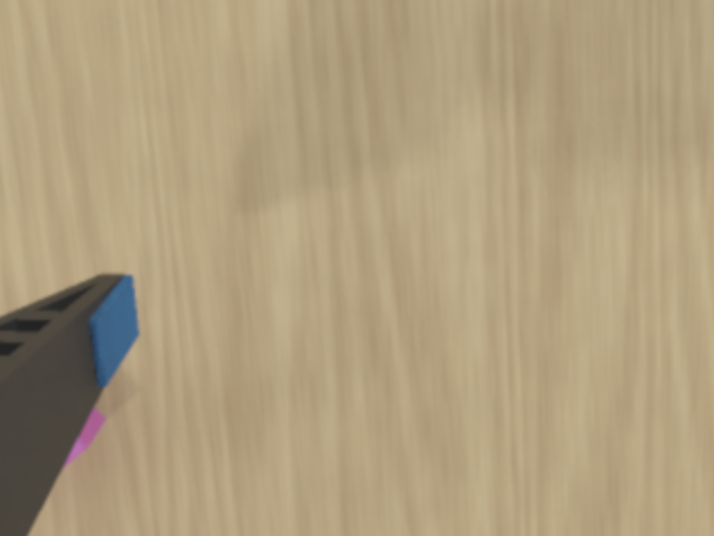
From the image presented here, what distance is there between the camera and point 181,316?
0.510 ft

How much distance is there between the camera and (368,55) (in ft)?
0.48

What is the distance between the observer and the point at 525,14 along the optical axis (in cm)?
14.5

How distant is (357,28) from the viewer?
0.14 m

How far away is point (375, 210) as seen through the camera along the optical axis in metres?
0.15

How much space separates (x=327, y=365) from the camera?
0.16 meters

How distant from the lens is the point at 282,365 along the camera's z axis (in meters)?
0.16

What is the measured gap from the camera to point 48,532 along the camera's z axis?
16.4cm

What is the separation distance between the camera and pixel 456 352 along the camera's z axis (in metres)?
0.16
